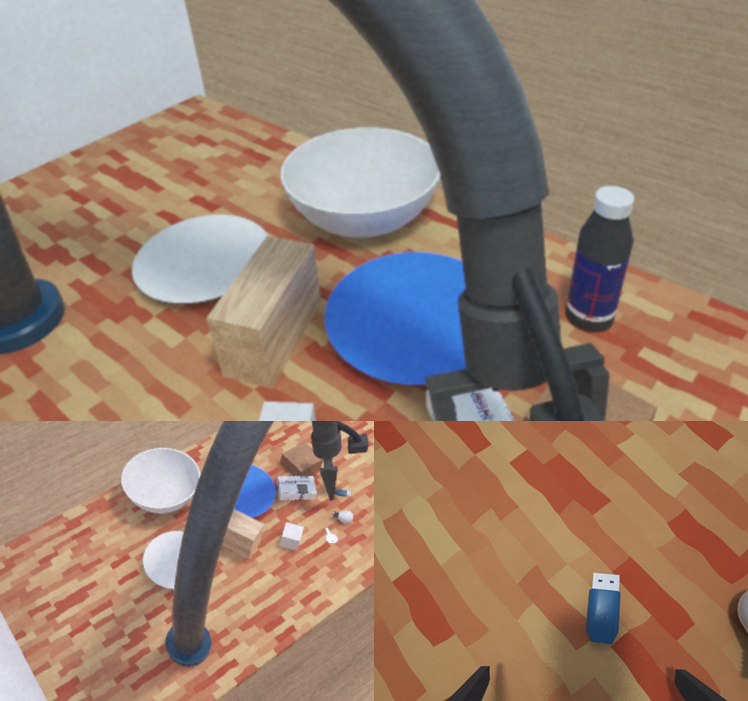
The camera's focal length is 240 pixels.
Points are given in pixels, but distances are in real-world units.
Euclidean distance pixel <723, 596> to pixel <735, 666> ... 3.6 cm
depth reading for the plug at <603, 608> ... 12.1 cm
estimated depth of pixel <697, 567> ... 13.3 cm
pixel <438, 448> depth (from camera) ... 16.2 cm
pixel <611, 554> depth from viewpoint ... 13.8 cm
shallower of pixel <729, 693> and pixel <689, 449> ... Pixel <729, 693>
